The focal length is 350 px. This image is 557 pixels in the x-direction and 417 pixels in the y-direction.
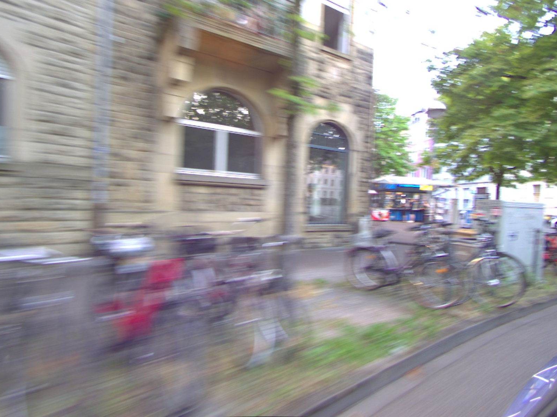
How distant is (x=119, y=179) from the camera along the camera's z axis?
6.58 meters

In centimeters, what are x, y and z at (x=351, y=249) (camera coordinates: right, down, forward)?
(117, 63, 561)

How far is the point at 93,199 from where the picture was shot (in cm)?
634

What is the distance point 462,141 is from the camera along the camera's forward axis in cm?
1661

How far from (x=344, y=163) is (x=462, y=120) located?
170 inches

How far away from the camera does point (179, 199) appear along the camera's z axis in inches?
287

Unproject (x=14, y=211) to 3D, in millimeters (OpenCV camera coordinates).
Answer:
(-4233, 39, 5403)

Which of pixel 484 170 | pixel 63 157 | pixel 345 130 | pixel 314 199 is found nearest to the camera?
pixel 63 157

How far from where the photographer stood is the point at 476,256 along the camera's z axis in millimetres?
5319

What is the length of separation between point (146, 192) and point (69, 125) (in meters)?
1.77

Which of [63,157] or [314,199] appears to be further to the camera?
[314,199]

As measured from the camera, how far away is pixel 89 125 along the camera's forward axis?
6.23 meters

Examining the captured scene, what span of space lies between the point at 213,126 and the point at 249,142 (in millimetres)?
2596

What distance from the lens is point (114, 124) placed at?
21.4ft

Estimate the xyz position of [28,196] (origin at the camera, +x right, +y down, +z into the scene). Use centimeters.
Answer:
(-410, -20, 551)

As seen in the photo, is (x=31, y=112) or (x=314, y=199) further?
(x=314, y=199)

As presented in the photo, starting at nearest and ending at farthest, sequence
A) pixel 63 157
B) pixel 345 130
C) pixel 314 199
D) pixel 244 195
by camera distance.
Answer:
pixel 63 157 → pixel 244 195 → pixel 345 130 → pixel 314 199

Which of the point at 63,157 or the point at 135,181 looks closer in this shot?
the point at 63,157

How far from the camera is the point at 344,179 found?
1050 centimetres

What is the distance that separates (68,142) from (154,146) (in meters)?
1.53

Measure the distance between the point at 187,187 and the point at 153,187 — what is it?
722 mm

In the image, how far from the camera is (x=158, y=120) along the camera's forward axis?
22.9ft

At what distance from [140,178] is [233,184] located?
6.80ft
